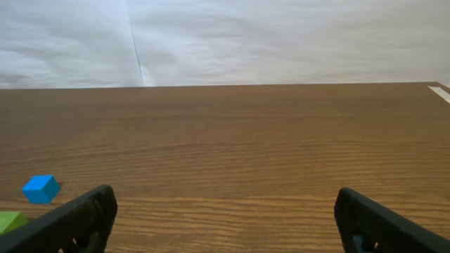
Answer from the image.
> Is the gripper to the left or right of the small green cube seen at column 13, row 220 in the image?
Right
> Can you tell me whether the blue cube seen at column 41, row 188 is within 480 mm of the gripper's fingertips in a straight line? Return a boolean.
True
